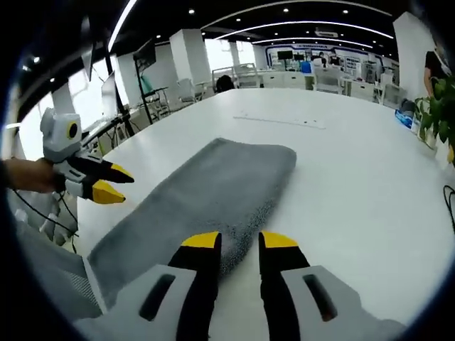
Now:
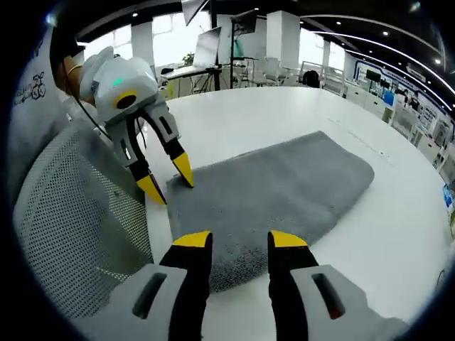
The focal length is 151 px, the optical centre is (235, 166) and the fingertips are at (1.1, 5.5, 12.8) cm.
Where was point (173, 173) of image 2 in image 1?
[101, 236]
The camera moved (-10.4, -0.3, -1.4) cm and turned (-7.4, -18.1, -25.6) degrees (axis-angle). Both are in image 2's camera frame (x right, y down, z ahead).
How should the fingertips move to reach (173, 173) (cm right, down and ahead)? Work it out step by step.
Match in image 1: (101, 236)
Lens distortion: too large to triangulate
Estimated depth: about 24.8 cm
Right of the camera: about -10.9 cm
Down from the camera: about 1.3 cm
From the fingertips = (right, down, depth) - fingertips = (-10.9, 1.3, 24.8) - (1.1, 5.5, 12.8) = (-12.0, -4.2, 12.0) cm
Is that point where the fingertips would close? no
